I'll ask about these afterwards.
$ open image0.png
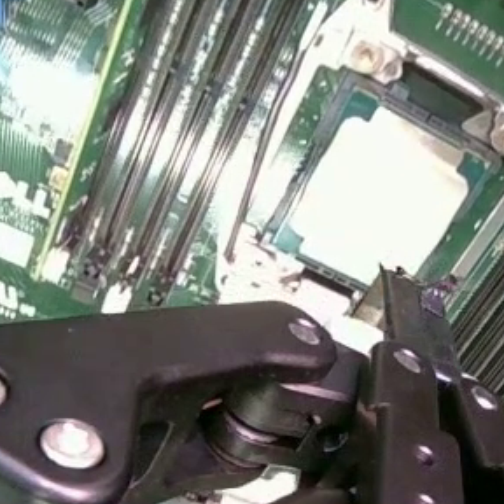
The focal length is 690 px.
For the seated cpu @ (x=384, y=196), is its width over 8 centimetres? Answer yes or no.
No
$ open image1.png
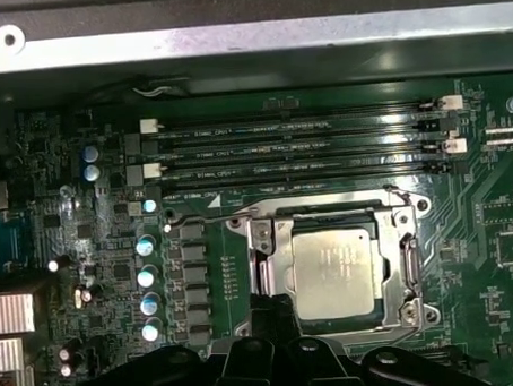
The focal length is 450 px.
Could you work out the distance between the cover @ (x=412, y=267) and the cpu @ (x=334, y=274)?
3.9 centimetres
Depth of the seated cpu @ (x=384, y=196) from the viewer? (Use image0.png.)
20.1 centimetres
